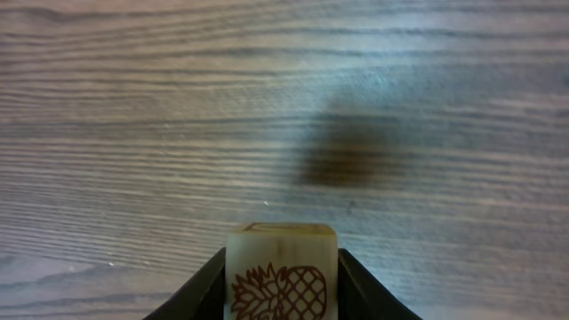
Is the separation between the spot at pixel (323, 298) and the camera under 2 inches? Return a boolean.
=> false
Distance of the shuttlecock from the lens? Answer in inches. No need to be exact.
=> can't see any shuttlecock
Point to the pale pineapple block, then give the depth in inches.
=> (284, 286), 3 inches
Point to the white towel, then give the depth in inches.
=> not in the image
